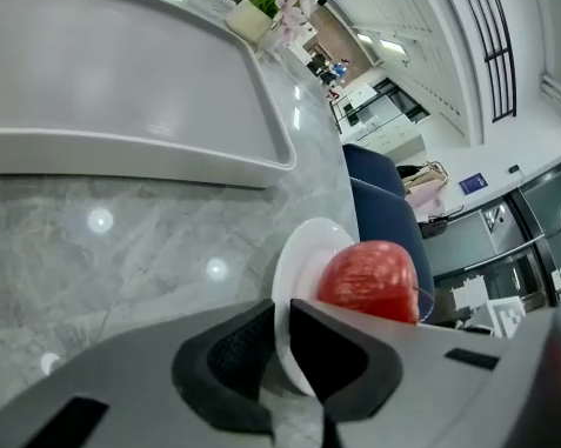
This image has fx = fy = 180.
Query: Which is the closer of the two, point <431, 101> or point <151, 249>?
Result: point <151, 249>
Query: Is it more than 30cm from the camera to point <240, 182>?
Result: nope
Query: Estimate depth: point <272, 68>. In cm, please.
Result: 32.2cm
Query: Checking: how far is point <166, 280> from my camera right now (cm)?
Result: 8.3cm
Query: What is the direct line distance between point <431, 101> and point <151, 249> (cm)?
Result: 566.1cm
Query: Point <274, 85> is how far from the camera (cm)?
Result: 29.0cm
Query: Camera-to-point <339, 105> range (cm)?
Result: 513.0cm
